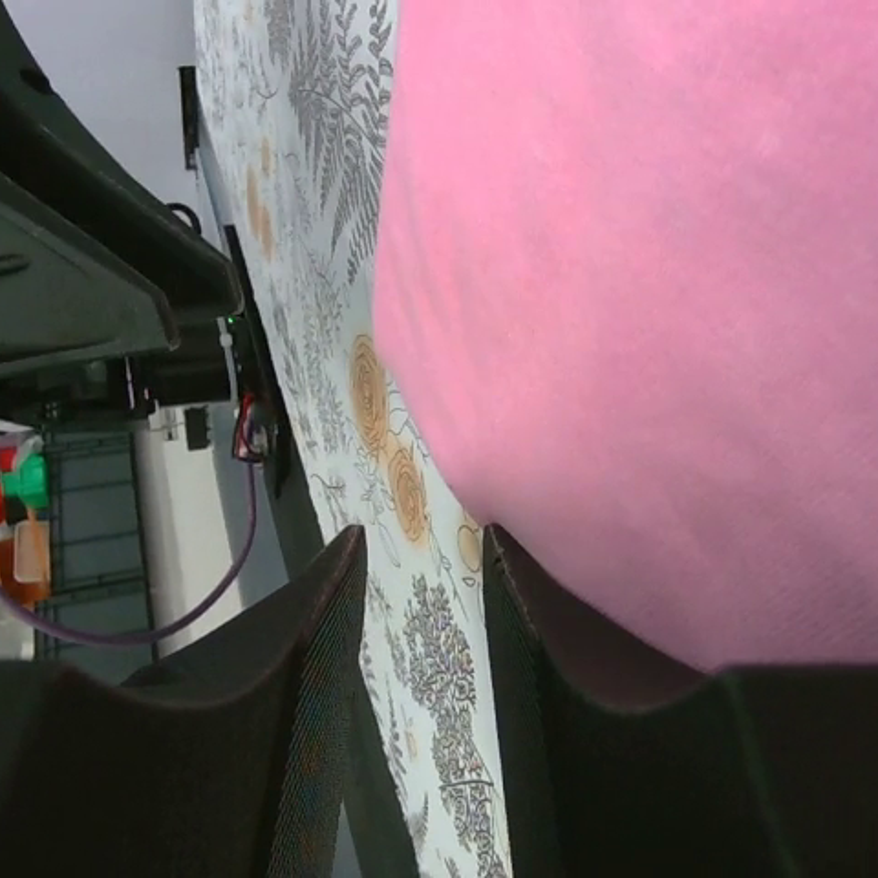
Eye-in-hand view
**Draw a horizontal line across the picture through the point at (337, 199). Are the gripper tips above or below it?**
In the picture, the gripper tips are below the point at (337, 199).

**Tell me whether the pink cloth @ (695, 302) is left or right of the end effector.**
From what I can see, right.

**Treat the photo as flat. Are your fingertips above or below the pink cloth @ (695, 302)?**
The fingertips appear below the pink cloth @ (695, 302) in the photo.

